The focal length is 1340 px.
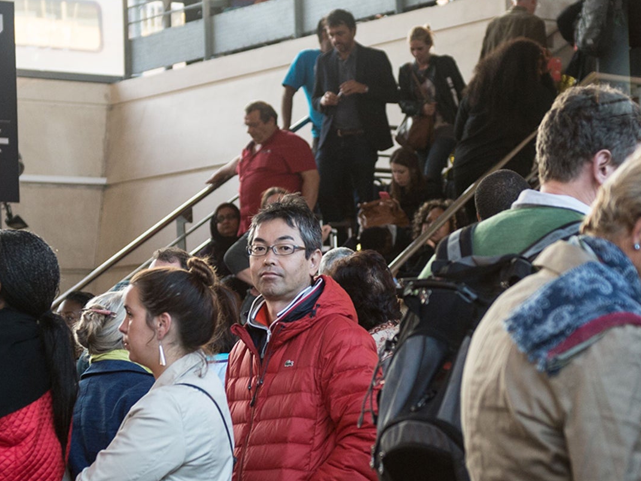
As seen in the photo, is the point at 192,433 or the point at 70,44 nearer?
the point at 192,433

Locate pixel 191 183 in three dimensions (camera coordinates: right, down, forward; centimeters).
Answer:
(-131, -57, 1352)

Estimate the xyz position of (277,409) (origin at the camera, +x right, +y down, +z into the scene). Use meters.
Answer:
(-0.12, 0.47, 3.71)

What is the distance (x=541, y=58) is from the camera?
319 inches

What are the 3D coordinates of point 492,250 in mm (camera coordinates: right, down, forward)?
(339, 19, 2664)

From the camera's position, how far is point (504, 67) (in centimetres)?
815

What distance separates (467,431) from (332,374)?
1495mm

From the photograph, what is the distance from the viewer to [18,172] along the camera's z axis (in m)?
7.97

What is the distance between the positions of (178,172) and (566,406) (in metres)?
11.9

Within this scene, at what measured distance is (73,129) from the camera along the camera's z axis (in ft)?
46.4

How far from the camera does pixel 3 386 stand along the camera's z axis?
347 cm

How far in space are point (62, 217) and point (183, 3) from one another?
9.36 ft

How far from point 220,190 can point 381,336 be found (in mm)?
8624

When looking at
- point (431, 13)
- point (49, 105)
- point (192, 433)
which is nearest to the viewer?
point (192, 433)

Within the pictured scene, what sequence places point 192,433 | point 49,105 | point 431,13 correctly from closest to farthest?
point 192,433 → point 431,13 → point 49,105

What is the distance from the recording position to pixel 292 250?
394 cm

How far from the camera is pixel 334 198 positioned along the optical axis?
9.12 meters

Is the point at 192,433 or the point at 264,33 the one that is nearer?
the point at 192,433

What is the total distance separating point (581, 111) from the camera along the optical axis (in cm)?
277

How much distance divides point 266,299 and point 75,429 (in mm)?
688

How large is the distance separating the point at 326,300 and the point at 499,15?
6.44 meters

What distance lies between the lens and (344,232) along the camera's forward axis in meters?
9.08

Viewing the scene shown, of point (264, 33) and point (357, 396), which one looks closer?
point (357, 396)
